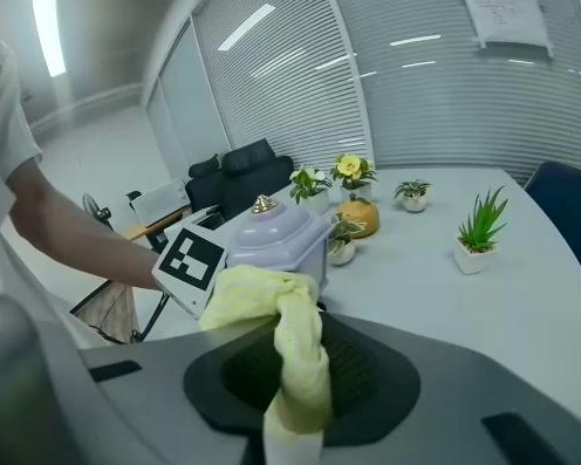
Prompt: What's the range from the camera to the cloth at <284, 339>?
A) 32.0 inches
B) 15.2 inches
C) 7.2 inches
D) 3.4 inches
Response: D) 3.4 inches

Prompt: From this vantage point, how far off is point <433, 300>?
A) 14.3 inches
B) 7.6 inches
Response: B) 7.6 inches

Prompt: Determine whether point <238, 316> is located at a distance greater than 6 inches from the camera.
A) No
B) Yes
Response: A) No

Prompt: Can you tell me which is farther away, point <292, 325> or point <273, 180>?
A) point <292, 325>
B) point <273, 180>
Response: B) point <273, 180>

Prompt: Depth estimate for point <247, 156>, please.
A) 181.2 inches
B) 86.6 inches
C) 41.4 inches
Response: C) 41.4 inches

Prompt: How far off is point <154, 207> from whoever took this picture?
A) 52.0 inches
B) 33.3 inches
C) 21.3 inches
Response: A) 52.0 inches

